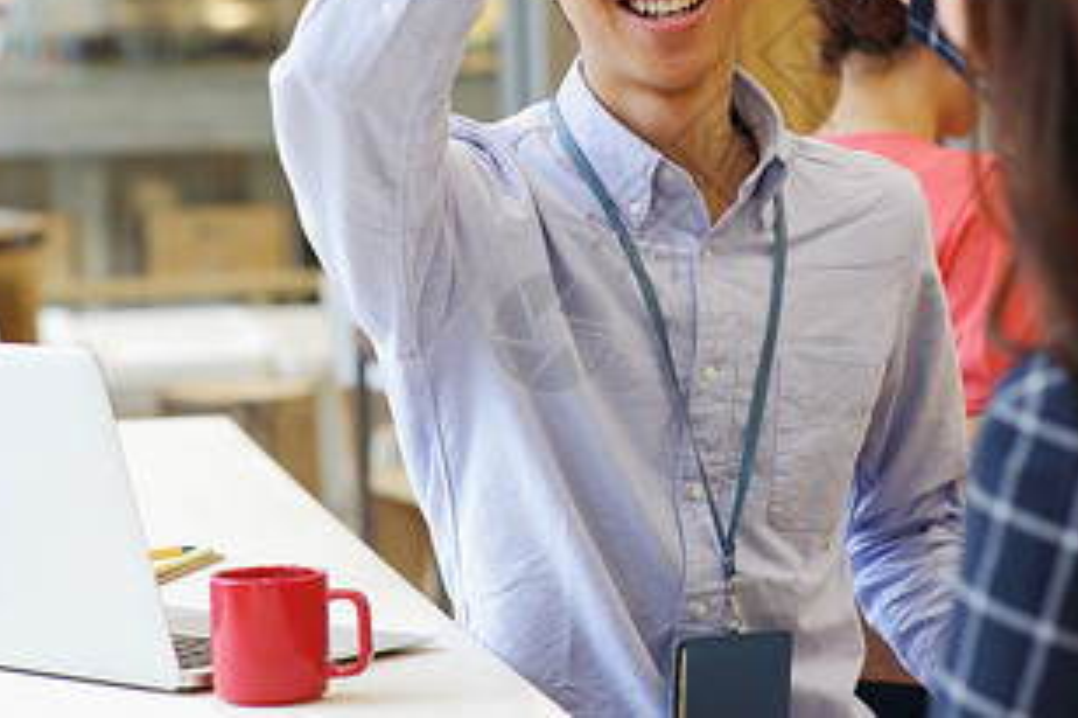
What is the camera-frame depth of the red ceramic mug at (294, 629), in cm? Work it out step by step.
Edge pixels: (209, 636), (373, 636)
Real size parallel to the image plane ≈ 12.9 cm
Apparent size = 373 − 209 = 164 px
Focal length ≈ 2020 px
Distance from the camera = focal length × real size / apparent size = 2020 × 12.9 / 164 = 158.9 cm
